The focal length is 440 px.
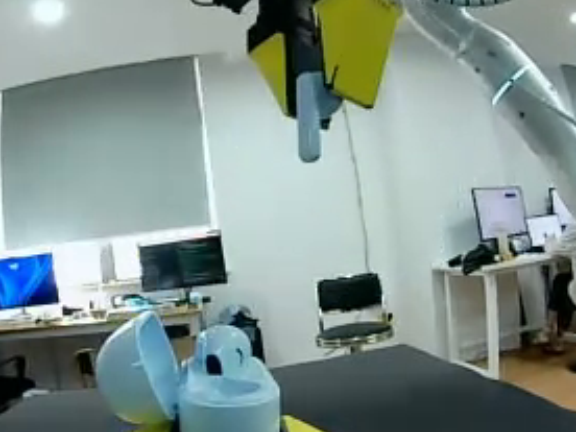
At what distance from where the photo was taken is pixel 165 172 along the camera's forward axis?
8.816ft

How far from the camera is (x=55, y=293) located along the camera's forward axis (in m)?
2.361

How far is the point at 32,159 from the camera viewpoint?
2.595 meters

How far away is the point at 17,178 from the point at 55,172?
294 millimetres

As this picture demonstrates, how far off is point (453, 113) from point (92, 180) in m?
2.510

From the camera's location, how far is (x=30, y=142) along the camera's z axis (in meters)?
2.608

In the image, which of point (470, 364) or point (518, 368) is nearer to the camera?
point (518, 368)

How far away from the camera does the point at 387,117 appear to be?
2895 mm

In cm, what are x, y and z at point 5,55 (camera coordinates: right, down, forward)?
(-173.5, -107.4, 223.3)

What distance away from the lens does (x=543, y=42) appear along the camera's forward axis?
2.999 metres

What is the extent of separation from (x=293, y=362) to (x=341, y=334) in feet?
2.448

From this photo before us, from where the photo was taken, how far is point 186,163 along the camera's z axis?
2.712m

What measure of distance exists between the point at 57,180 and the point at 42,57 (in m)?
0.840

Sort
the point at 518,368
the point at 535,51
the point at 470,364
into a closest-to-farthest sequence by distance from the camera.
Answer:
the point at 518,368, the point at 470,364, the point at 535,51

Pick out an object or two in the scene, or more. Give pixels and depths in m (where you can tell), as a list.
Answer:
- case [220,408]
- small light blue earbud [312,122]: 0.136 m

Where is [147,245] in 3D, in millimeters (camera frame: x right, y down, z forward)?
(-857, 173, 2587)

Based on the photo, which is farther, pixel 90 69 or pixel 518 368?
pixel 90 69

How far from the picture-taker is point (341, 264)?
2.746 meters
